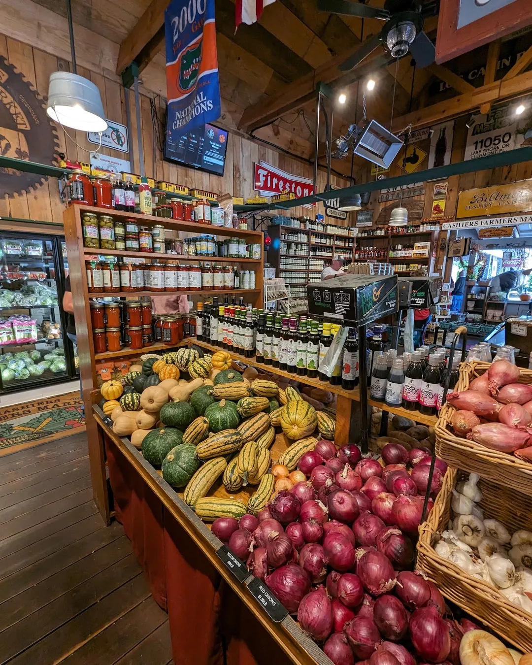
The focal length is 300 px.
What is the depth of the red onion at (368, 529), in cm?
93.1
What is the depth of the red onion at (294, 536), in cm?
94.8
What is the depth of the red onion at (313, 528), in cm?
94.3
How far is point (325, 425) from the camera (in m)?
1.536
